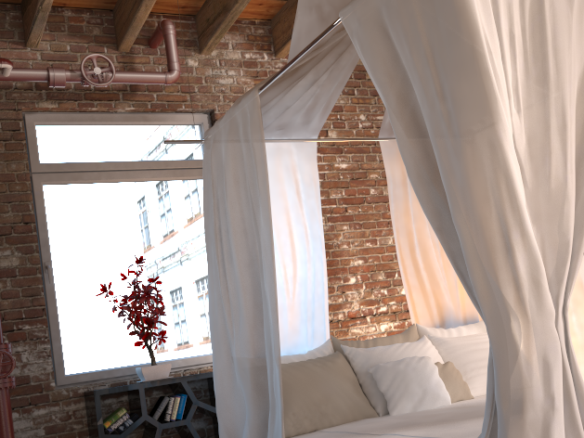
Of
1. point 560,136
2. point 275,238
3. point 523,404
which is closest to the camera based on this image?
point 523,404

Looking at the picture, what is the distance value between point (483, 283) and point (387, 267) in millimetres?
3865

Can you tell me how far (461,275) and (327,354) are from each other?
2.00 meters

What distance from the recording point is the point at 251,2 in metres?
5.98

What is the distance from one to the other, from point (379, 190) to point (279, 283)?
2149mm

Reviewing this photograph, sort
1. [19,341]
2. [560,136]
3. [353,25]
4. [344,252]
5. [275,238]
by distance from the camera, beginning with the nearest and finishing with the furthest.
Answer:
[560,136] < [353,25] < [275,238] < [19,341] < [344,252]

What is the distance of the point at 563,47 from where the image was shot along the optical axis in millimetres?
2604

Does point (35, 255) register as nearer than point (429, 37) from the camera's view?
No

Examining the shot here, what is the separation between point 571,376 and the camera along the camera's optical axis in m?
2.38

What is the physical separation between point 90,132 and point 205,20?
1112mm

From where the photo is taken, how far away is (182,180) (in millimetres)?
5874

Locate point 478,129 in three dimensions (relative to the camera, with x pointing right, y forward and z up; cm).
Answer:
(56, 245, 27)

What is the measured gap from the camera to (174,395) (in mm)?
5191

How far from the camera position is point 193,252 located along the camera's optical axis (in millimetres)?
5795

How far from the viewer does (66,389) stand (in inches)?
204

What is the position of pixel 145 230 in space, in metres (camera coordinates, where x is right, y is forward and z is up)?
(-1.00, 5.69, -0.08)

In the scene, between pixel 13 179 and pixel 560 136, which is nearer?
pixel 560 136

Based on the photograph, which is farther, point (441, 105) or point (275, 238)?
point (275, 238)

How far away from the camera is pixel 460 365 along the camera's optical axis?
4.56 m

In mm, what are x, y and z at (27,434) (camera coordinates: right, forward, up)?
(-1602, 5023, -1317)

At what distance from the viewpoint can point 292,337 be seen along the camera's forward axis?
14.6 feet

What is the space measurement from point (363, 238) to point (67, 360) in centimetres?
234

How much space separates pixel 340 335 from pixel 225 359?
1.95 meters
